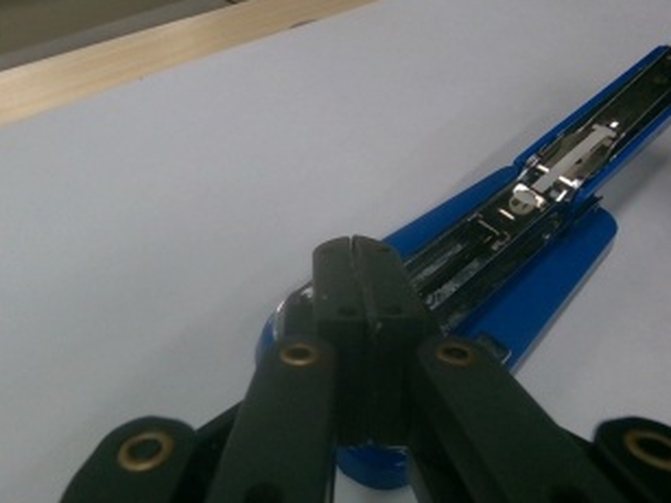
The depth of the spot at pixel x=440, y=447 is 67 mm.
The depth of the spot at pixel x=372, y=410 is 82 mm.
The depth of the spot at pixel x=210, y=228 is 172 mm.
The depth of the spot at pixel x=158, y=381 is 130 mm.
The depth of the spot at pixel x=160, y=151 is 200 mm.
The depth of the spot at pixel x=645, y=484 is 54 mm.
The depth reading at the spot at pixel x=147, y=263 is 158 mm.
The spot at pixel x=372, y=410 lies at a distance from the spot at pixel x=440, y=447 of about 17 mm.
